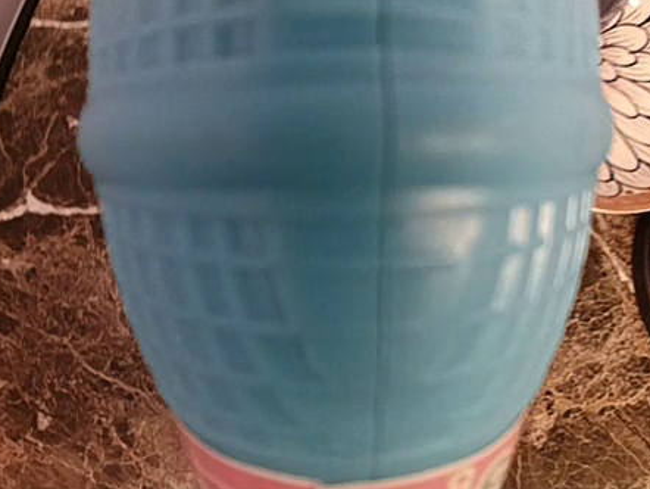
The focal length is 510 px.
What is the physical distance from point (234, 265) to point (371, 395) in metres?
0.019

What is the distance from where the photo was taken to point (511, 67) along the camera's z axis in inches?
1.81

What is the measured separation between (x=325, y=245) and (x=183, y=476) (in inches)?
7.28

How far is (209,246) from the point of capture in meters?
0.051

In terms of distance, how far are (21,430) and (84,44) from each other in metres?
0.200

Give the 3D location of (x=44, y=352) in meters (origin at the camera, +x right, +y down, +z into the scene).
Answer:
(-0.128, 0.049, 0.202)

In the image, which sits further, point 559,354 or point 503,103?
point 559,354

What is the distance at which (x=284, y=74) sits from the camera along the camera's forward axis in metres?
0.045

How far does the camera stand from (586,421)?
0.203m

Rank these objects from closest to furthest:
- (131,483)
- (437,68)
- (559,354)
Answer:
(437,68)
(131,483)
(559,354)

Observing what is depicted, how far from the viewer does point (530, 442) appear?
0.201 m

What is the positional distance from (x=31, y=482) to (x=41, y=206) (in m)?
0.130

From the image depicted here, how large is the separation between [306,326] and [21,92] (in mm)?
263

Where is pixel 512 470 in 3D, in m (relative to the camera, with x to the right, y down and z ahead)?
(0.082, 0.100, 0.197)

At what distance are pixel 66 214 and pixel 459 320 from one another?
0.218 meters

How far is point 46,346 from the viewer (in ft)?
0.665

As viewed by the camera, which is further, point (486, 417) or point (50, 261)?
point (50, 261)

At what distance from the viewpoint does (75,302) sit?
208 millimetres

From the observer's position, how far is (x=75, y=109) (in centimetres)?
23.2

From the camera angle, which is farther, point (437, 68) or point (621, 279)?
point (621, 279)

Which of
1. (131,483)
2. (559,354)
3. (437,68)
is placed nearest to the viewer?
(437,68)

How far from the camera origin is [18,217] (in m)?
0.217

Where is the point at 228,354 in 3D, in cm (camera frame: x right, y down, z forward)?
(-1.0, 1.2, 5.3)
